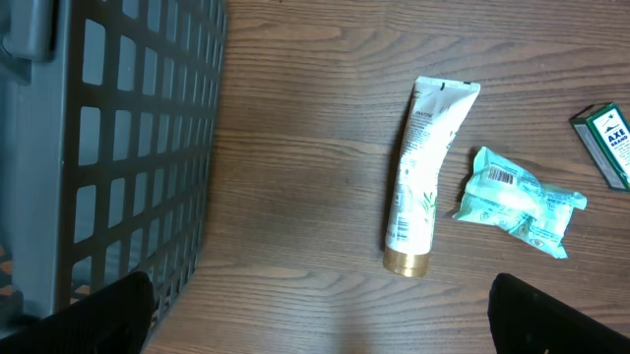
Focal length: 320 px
Distance of the surface at (439,167) from the lens, in inches? I'd say 13.1 inches.
I'd like the distance from the camera to the surface at (552,39). Report lengths in inches. Around 13.3 inches.
Less than 10 inches between the lens and the surface at (377,180)? no
please estimate depth for the surface at (611,47)
Report lengths in inches. About 13.2 inches from the camera.
How far from the camera would you say the surface at (570,29) is, in inches? The depth is 13.2 inches.
